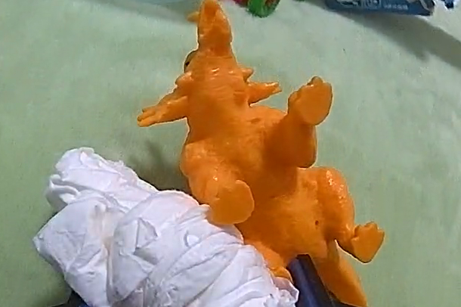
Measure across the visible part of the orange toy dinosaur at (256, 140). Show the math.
Physical span: about 6.9 cm
Edge pixels: (180, 74), (380, 247)
Span in pixels = sqrt((380 - 180)^2 + (247 - 74)^2) = 264 px
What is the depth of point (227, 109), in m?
0.11
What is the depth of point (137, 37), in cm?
17.5
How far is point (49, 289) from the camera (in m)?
0.13
